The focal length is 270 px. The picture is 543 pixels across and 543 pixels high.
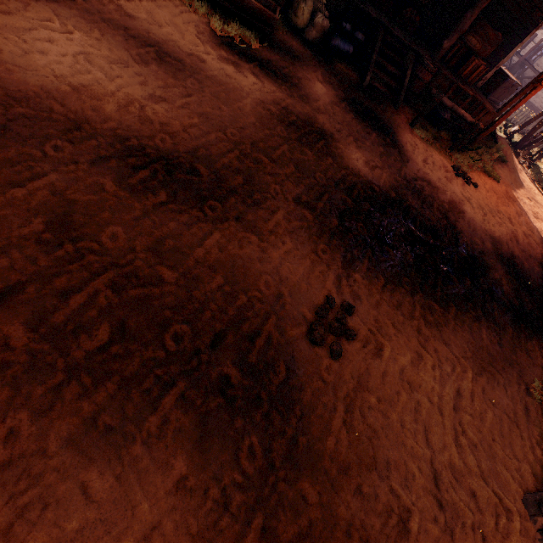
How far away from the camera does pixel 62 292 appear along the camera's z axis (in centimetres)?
188

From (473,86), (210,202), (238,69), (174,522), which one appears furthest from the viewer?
(473,86)

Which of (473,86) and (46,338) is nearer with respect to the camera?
(46,338)

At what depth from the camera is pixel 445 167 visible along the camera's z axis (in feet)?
23.3

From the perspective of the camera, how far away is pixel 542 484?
312cm

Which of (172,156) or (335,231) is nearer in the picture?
(172,156)

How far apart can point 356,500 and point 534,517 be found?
7.46 ft

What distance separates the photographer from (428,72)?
759 cm

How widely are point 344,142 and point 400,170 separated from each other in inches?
57.6

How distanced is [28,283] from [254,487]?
2053 millimetres

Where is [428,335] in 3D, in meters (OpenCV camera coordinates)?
(2.00, 0.82, 3.47)

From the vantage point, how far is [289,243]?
3094 millimetres

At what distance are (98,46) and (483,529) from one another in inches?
256

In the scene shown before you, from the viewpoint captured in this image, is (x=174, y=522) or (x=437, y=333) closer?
(x=174, y=522)

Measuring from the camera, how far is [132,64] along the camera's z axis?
11.1 ft

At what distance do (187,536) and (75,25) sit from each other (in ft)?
16.9

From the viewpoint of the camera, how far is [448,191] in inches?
247

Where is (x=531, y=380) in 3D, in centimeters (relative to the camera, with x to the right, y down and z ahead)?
(388, 163, 405)

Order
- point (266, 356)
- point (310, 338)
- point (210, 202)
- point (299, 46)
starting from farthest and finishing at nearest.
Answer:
point (299, 46), point (210, 202), point (310, 338), point (266, 356)

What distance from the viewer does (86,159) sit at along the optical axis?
8.04 ft

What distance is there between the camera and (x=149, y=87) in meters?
3.29

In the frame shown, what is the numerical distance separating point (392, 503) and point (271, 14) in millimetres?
7395

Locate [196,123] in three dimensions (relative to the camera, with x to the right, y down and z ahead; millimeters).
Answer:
(-935, -1844, 3381)
